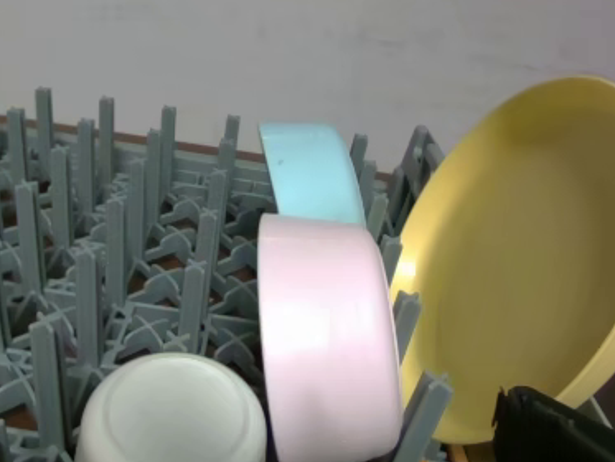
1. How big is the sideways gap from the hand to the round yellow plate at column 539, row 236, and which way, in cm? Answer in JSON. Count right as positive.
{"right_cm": 15.2}
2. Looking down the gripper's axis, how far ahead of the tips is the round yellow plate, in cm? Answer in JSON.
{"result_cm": 16.5}
